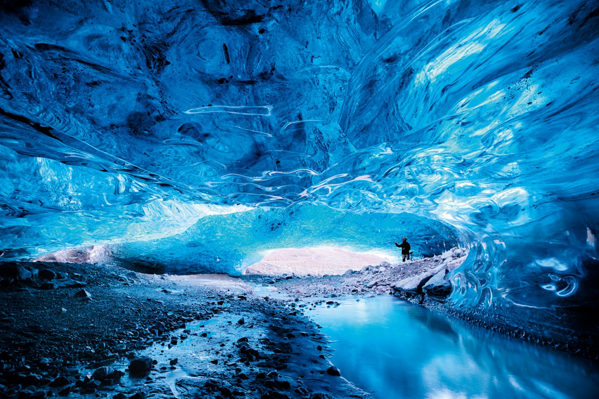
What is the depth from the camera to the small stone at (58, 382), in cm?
180.1
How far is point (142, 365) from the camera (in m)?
2.102
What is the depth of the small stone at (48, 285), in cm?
446.5
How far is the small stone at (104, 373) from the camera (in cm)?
189.5
